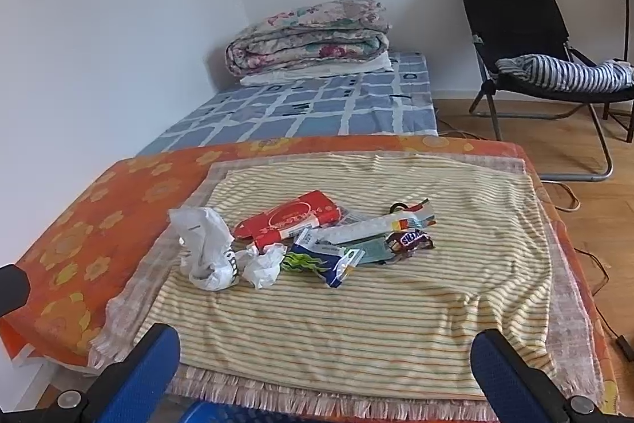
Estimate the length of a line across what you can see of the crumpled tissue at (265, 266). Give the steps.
Actual size ≈ 5.8 cm
Edge pixels: (242, 276), (282, 260)
Size in pixels = √((282 - 242)² + (276 - 260)²) = 43 px
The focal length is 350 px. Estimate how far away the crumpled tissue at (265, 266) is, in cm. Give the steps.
Distance = focal length · actual size / size in pixels = 350 · 5.8 / 43 = 47.2 cm
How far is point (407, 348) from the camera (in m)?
0.357
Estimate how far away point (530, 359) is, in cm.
30.2
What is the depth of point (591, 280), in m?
0.715
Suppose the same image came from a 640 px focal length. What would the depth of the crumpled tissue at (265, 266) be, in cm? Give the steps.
Distance = focal length · actual size / size in pixels = 640 · 5.8 / 43 = 86.3 cm
